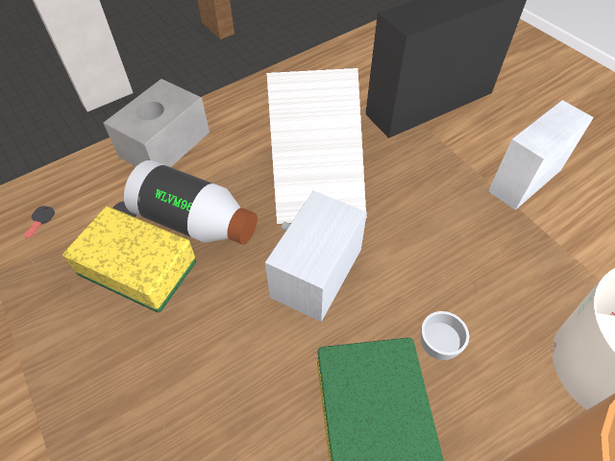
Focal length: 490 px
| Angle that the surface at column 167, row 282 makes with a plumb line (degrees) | 0° |
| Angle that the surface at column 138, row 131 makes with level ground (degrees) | 0° |
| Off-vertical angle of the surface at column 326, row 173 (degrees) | 51° |
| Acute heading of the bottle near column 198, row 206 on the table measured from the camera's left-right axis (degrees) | 25° |
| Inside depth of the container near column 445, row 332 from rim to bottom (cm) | 1.3 cm |
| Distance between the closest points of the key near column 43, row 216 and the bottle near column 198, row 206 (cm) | 8.4 cm |
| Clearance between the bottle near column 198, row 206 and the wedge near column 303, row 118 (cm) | 2.8 cm |
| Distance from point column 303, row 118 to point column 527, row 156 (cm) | 20.3 cm |
